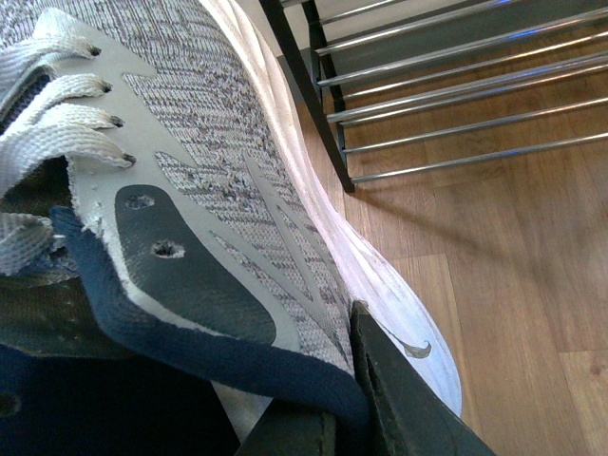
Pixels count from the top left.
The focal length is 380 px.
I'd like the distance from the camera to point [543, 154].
61.2 cm
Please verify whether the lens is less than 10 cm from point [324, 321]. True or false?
true
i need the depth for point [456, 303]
61.1 cm
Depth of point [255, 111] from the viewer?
11.2 cm
